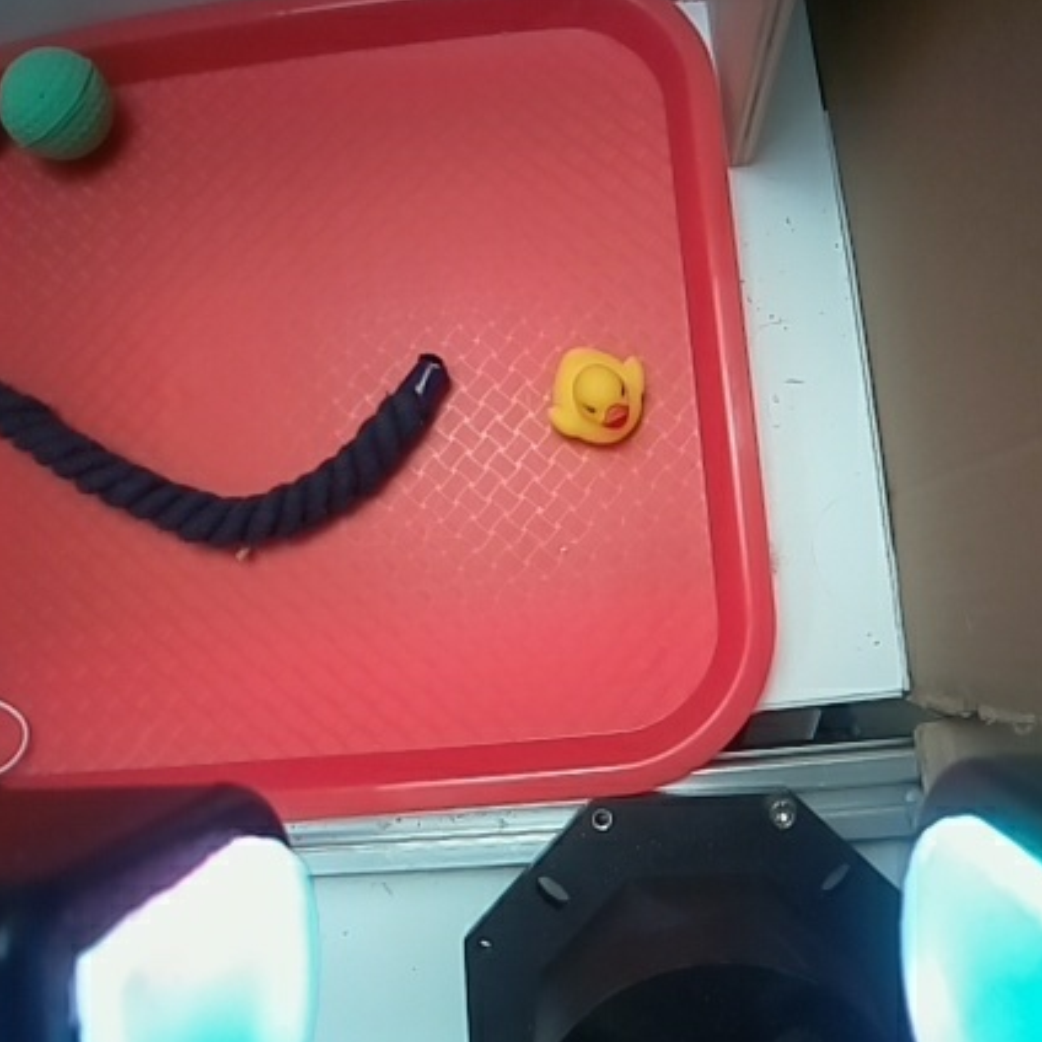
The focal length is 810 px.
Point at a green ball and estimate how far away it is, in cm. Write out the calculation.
Location: (57, 101)
Endpoints: (55, 47), (55, 158)
Span in the image = 158 - 47 = 111 px
Physical span ~ 4.4 cm
Depth = focal length * physical span / span in the image = 810 * 4.4 / 111 = 32.1 cm
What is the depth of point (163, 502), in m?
0.32
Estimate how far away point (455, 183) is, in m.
0.34
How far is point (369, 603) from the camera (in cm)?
32.5
